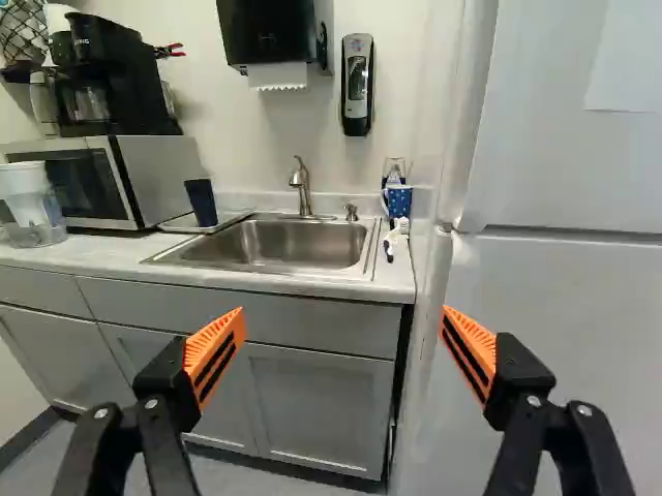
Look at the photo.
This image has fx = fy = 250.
From the camera, how far is the tray at (181, 223)? Roughly is fine. Don't use digits.
=> ninety-two centimetres
Tell me how far into the scene pixel (448, 276) sits, measured from the camera. Roughly is fine. Don't use digits.
=> thirty-two centimetres
If you measured from the camera, would pixel (507, 25) or pixel (190, 285) be closer?
=> pixel (507, 25)
Let me know the depth of pixel (504, 147). Roughly is fine. Don't use digits.
=> twenty-five centimetres
Give me the depth of pixel (558, 151). Roughly is fine. Don't use digits.
=> twenty-six centimetres
Is the camera more than 110 centimetres away from pixel (202, 320)?
=> nope
